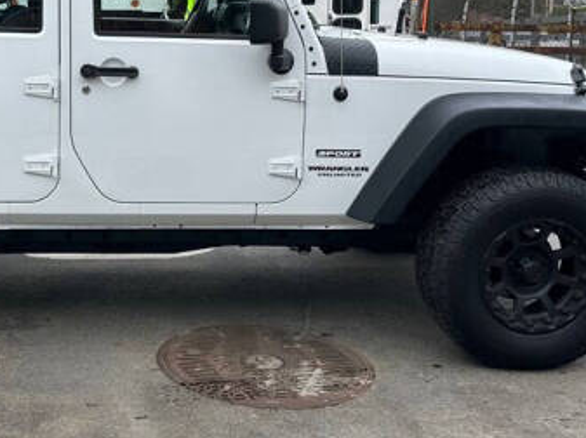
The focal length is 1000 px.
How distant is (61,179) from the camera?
418 centimetres

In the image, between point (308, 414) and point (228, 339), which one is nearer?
point (308, 414)

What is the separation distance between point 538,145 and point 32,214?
7.49 ft

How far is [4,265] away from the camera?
5.89 m

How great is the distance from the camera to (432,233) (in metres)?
4.51

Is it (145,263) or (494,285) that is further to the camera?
(145,263)

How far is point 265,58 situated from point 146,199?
79 centimetres

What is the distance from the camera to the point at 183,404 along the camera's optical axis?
160 inches

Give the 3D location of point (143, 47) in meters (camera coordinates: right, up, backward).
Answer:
(-0.62, 0.72, -4.13)

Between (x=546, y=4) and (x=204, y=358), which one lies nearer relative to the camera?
(x=204, y=358)

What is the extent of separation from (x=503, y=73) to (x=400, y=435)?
5.38 ft

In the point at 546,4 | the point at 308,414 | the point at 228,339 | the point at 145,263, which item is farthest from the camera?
the point at 546,4

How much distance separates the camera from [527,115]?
14.4 feet

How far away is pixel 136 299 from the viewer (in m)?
5.36

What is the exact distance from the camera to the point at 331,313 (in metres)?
5.30

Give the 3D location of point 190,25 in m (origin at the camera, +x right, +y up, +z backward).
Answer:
(-0.43, 0.83, -4.21)

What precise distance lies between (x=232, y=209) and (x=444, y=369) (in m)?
1.18

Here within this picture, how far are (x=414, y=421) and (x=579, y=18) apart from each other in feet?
54.8

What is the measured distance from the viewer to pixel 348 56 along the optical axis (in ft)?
14.3

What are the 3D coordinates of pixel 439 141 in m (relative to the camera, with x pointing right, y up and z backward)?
(0.60, 0.33, -4.29)

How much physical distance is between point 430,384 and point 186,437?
1.18 meters

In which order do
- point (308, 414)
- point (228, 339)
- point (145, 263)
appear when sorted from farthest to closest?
point (145, 263) > point (228, 339) > point (308, 414)

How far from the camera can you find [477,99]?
439 centimetres
